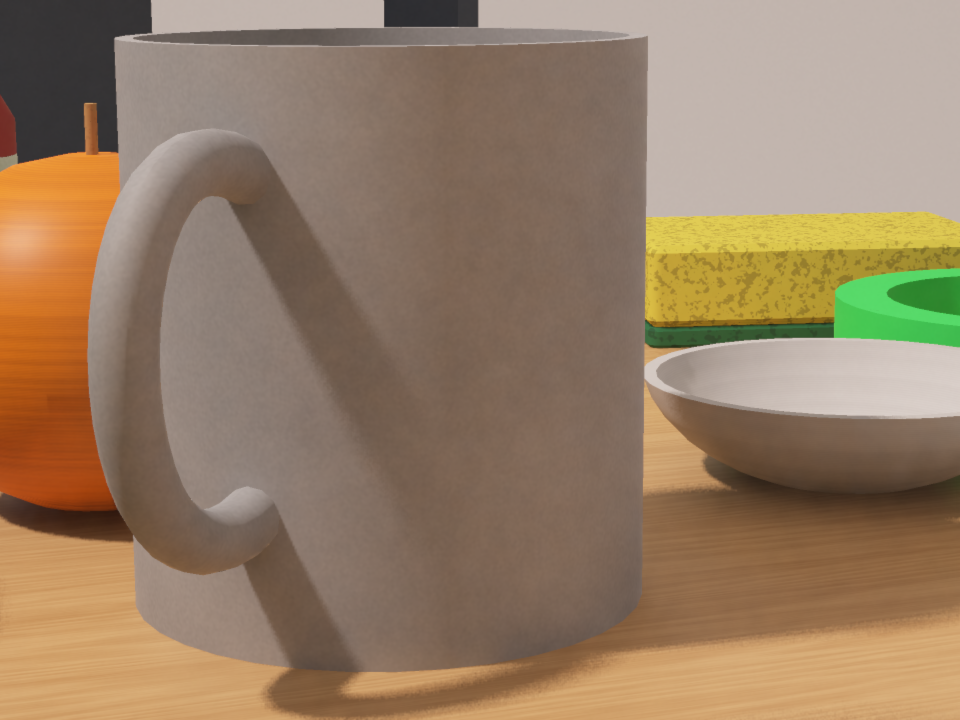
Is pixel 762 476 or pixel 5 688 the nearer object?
pixel 5 688

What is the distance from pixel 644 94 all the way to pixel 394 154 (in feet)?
0.177

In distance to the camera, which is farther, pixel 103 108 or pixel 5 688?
pixel 103 108

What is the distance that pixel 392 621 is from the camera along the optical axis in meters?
0.321

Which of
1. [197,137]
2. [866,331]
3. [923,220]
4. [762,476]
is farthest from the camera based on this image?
[923,220]

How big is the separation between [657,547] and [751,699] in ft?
0.269

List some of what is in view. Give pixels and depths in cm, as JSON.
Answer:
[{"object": "sponge", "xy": [775, 270], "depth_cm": 58.8}]

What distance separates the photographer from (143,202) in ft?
0.939

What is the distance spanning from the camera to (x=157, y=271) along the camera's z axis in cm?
28.6

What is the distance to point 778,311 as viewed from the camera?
23.26 inches

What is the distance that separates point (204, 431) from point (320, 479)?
2.1 centimetres

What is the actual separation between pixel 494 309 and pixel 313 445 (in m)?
0.035

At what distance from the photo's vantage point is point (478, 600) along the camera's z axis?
0.323 meters

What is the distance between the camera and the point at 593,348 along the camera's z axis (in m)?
0.329

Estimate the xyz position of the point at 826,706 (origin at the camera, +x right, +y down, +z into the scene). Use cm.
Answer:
(5.2, 5.2, 30.7)

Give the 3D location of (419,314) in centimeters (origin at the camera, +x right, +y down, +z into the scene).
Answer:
(-0.9, -0.7, 31.2)

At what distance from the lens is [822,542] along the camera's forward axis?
393 mm

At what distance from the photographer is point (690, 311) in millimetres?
588
